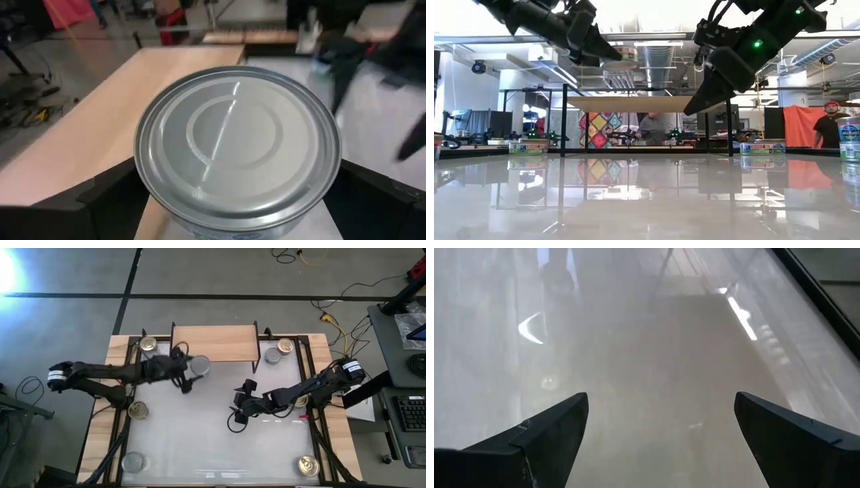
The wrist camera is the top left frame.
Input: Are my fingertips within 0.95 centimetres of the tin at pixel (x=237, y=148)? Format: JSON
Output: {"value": false}
